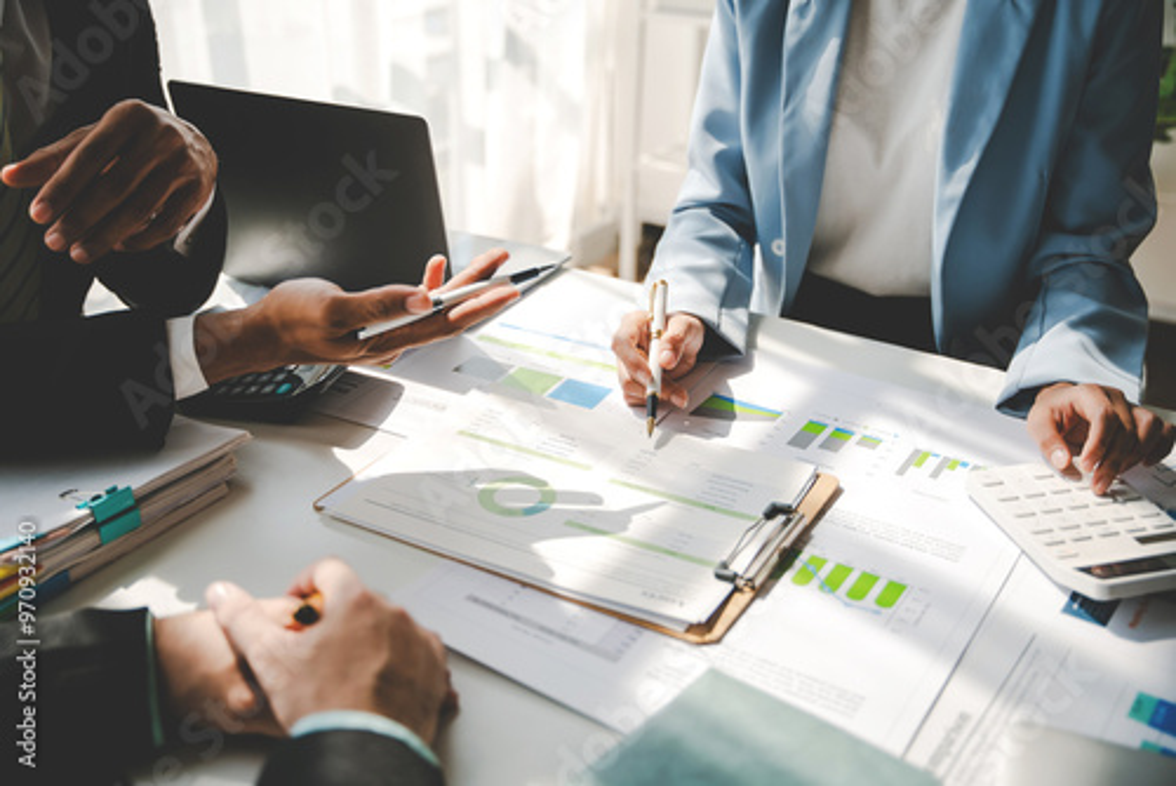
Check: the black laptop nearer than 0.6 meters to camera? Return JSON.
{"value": false}
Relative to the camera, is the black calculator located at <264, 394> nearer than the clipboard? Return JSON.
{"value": false}
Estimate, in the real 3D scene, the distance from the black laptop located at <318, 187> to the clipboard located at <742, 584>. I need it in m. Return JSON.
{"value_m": 0.491}
